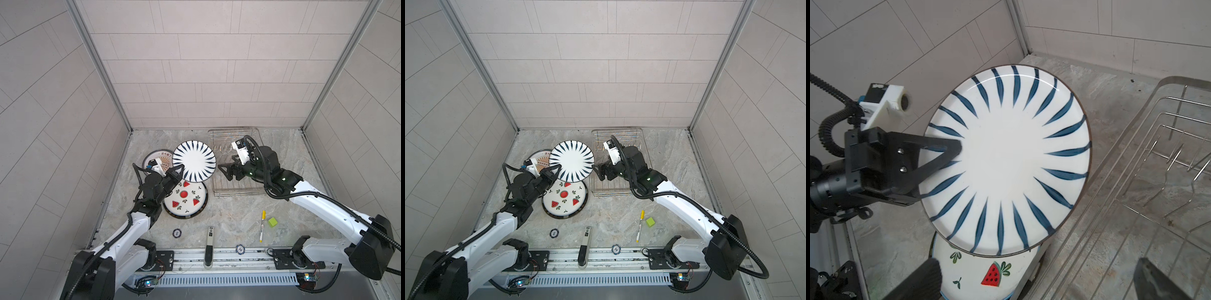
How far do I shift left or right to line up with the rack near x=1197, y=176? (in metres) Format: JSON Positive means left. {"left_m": -0.274}
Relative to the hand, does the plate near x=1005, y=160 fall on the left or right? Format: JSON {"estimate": "left"}
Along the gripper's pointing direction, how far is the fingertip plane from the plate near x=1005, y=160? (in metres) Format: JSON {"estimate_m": 0.146}
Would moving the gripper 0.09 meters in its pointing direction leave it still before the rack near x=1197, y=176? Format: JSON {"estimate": true}
